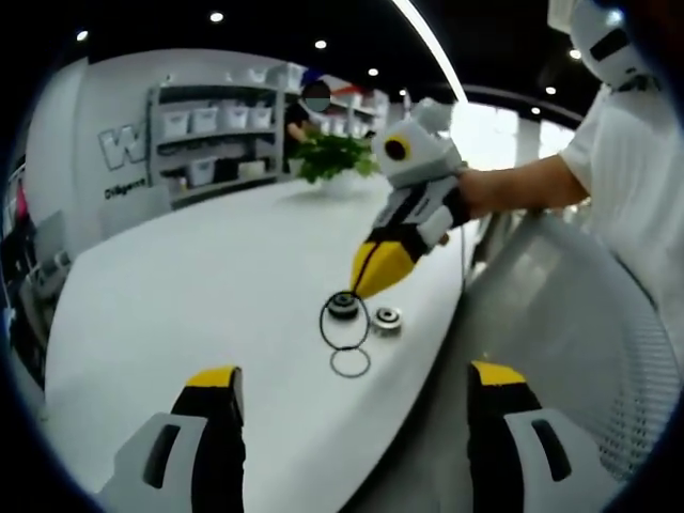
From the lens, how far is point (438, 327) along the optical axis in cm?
28.4

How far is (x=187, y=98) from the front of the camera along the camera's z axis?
4.718ft

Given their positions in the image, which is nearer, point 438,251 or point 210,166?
point 438,251

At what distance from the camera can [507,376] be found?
0.076 m

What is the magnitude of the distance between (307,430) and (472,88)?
5112 mm

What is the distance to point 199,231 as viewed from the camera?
59.2 centimetres

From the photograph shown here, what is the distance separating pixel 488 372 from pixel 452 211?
139 mm

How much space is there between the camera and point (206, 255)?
0.451 metres

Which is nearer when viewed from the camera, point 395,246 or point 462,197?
point 395,246

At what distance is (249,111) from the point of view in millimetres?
1802

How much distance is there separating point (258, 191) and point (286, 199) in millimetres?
304

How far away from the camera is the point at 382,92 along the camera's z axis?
3651 millimetres

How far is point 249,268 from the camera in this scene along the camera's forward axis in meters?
0.408

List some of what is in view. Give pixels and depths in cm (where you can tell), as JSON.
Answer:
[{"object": "leafy plant", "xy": [332, 159], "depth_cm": 83.4}, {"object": "long strip light", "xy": [428, 44]}]

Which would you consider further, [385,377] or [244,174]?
[244,174]

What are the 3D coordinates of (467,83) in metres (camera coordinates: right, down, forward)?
(2.263, -3.415, 2.903)

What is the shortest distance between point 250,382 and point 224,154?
278.1cm

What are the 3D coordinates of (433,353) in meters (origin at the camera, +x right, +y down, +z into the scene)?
(0.101, 0.111, 0.246)
